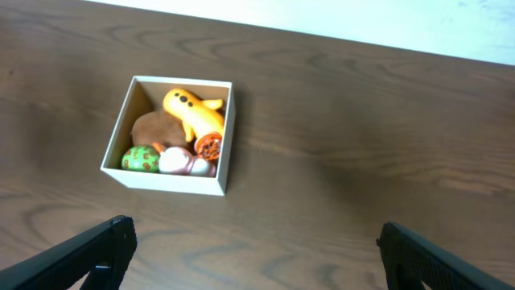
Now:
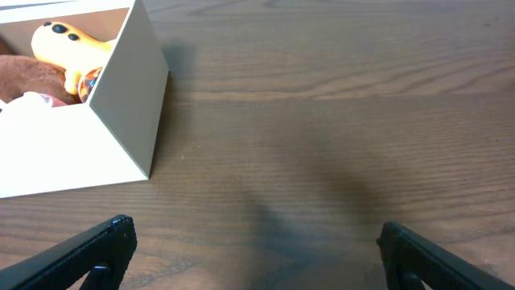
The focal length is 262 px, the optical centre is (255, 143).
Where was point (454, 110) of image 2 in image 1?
[397, 190]
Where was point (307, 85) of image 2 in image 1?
[321, 150]
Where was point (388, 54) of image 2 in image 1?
[377, 135]
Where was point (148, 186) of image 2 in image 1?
[223, 199]
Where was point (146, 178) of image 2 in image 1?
[223, 195]
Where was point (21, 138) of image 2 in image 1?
[178, 180]
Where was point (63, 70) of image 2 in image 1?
[181, 121]
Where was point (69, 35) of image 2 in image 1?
[188, 103]
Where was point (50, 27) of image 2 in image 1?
[178, 97]
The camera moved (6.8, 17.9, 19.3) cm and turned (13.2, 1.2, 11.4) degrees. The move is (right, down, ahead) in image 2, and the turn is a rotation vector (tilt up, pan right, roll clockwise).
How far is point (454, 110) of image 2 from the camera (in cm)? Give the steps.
Match in image 1: (397, 190)
Lens distortion: small
Without the rotation = (397, 190) rotated by (-13.2, -1.2, -11.4) degrees = (411, 224)
Disparity in y = 224 - 110 = 114 px
Pixels from centre = 224 - 143 = 81 px
Depth = (focal length * move down - pixels from centre * move ahead) / disparity = (262 * 17.9 - 81 * 19.3) / 114 = (4689.8 - 1563.3) / 114 = 3126.5 / 114 = 27.4 cm
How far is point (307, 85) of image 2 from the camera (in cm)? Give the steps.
Match in image 1: (321, 150)
Lens distortion: small
Without the rotation = (321, 150) rotated by (-13.2, -1.2, -11.4) degrees = (323, 198)
Disparity in y = 198 - 85 = 113 px
Pixels from centre = 198 - 143 = 55 px
Depth = (focal length * move down - pixels from centre * move ahead) / disparity = (262 * 17.9 - 55 * 19.3) / 113 = (4689.8 - 1061.5) / 113 = 3628.3 / 113 = 32.1 cm
